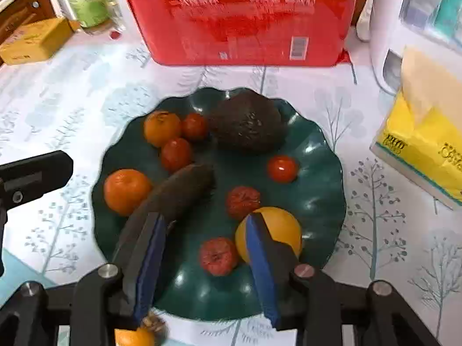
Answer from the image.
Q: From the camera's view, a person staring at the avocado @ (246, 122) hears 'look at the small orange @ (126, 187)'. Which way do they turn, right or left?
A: left
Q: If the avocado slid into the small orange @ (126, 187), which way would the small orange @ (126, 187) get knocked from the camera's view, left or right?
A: left
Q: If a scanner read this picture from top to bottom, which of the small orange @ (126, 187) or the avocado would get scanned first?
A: the avocado
